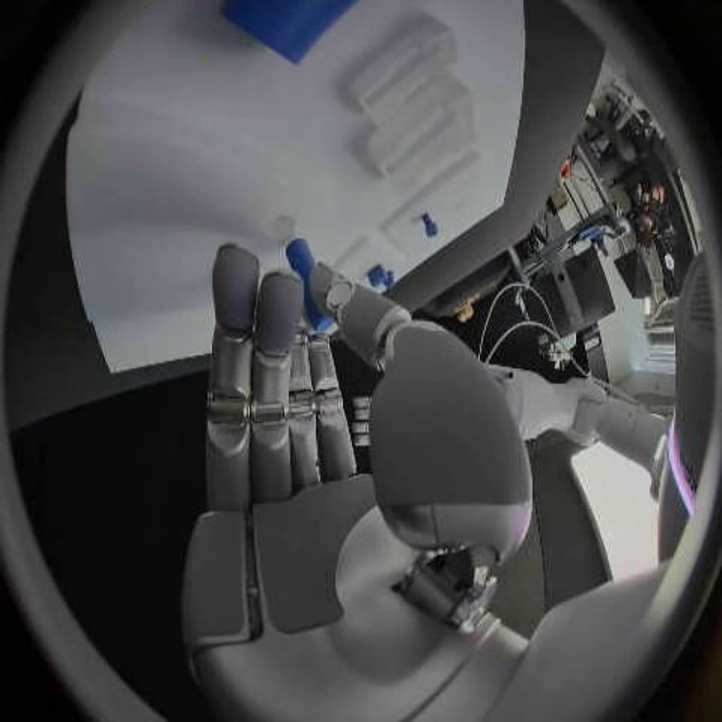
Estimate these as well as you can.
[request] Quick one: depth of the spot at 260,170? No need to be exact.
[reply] 3 inches.
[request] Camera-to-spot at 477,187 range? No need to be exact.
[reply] 7 inches.
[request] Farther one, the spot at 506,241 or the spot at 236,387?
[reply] The spot at 506,241.
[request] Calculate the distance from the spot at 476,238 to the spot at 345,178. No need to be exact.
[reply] 13 inches.
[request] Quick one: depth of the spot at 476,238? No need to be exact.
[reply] 13 inches.
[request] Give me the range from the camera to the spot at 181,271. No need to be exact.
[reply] 4 inches.
